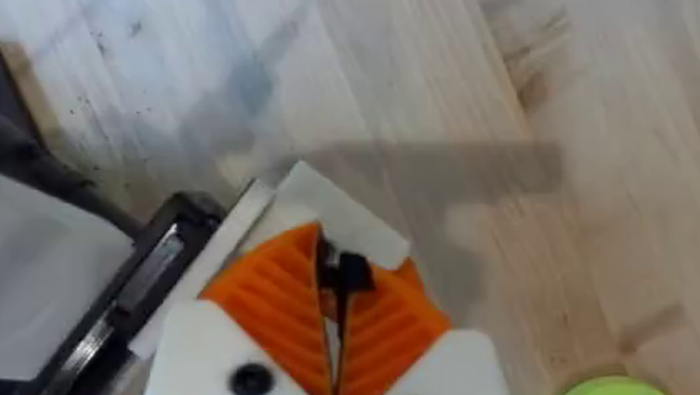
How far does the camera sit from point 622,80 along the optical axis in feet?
1.25

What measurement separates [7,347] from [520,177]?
0.986ft

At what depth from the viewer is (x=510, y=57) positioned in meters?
0.38

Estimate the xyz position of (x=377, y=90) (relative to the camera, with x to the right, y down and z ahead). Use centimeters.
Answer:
(1.7, -6.6, 38.4)

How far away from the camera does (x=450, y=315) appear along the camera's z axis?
0.39 m

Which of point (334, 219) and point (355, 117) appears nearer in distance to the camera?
point (334, 219)

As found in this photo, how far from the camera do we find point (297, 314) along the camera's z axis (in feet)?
0.54

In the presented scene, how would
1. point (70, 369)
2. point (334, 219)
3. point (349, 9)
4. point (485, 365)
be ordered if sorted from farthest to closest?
point (349, 9), point (334, 219), point (70, 369), point (485, 365)

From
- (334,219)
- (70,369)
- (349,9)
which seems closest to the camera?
(70,369)

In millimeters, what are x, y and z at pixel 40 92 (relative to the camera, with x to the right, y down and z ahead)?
(-199, -68, 389)

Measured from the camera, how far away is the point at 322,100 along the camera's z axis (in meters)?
0.39

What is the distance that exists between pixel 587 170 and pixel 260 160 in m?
0.20

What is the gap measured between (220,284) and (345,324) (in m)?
0.04

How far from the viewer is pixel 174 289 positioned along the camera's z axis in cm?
19.9

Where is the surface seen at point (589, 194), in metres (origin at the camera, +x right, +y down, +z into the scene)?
(0.148, -0.002, 0.385)

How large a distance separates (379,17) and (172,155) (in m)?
0.16

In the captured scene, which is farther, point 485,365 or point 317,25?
point 317,25

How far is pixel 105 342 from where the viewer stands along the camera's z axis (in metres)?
0.20

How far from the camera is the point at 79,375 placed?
199 millimetres

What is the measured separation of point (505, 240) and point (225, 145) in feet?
0.61

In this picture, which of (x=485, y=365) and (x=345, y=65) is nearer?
(x=485, y=365)

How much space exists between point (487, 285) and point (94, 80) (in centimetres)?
28.3

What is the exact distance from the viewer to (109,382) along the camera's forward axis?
0.21 meters
